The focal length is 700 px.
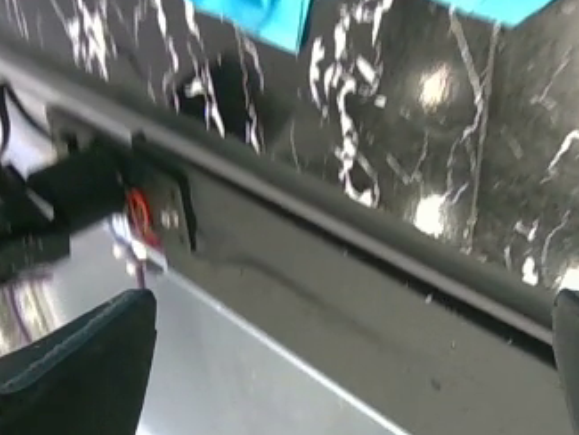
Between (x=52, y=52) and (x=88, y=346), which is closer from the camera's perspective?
(x=88, y=346)

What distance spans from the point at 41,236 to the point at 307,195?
214 millimetres

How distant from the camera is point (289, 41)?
36.3cm

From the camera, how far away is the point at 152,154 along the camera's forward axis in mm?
546

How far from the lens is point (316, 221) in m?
0.430

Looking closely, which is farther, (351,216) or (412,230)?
(351,216)

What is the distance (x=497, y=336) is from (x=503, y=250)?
0.054 m

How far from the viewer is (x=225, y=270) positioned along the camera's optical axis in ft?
1.778

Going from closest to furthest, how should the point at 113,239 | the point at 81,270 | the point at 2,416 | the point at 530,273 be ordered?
the point at 2,416
the point at 530,273
the point at 113,239
the point at 81,270

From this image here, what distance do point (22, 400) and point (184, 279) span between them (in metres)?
0.517

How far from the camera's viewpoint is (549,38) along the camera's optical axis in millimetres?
258

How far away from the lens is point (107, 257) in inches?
27.98

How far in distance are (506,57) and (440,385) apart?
20.8 cm

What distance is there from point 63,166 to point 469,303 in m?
0.342

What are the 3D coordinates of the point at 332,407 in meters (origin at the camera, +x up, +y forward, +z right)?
(-0.140, 0.516, 0.032)

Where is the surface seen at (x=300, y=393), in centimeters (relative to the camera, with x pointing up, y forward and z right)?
(-13.6, 54.3, 0.9)

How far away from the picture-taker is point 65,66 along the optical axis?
0.598 m

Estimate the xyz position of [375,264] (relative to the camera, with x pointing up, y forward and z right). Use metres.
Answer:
(-0.028, 0.406, 0.050)

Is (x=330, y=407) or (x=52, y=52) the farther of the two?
(x=52, y=52)

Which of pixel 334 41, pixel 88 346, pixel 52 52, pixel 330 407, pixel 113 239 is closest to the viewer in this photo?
pixel 88 346

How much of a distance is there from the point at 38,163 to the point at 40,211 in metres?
0.224

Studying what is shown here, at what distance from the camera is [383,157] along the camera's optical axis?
35.8cm

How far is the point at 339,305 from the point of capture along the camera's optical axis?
447 millimetres
